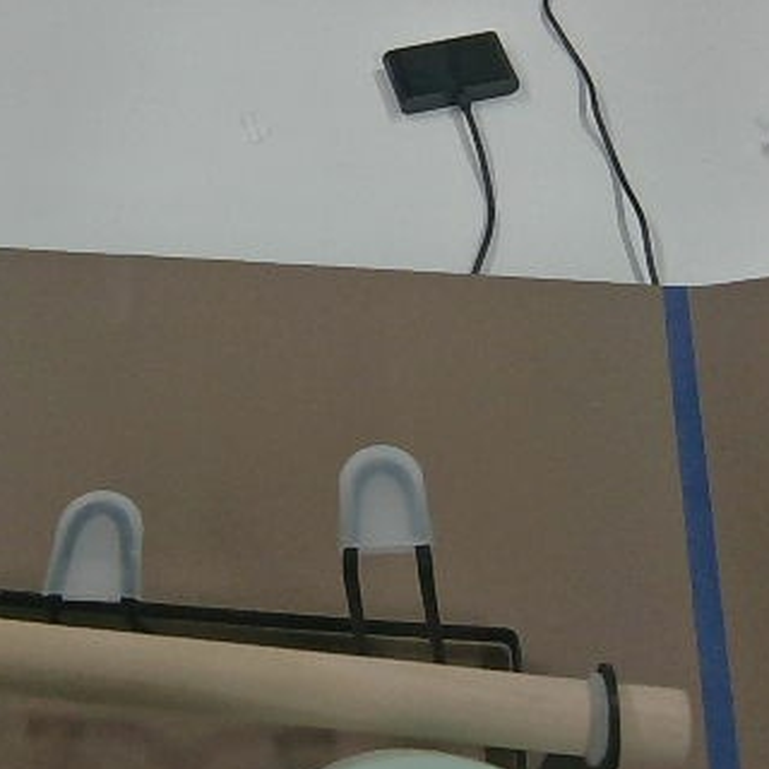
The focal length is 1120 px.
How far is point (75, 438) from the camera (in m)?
0.441
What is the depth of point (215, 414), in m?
0.446
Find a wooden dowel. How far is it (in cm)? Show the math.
Pixel: (275, 686)
Edge pixels: (79, 699), (87, 630)
Span in pixels = √((87 − 79)² + (699 − 630)²) = 69 px
Real span ≈ 1.3 cm
Depth = focal length × real span / span in pixels = 1120 × 1.3 / 69 = 21.1 cm
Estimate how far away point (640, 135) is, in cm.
65.9
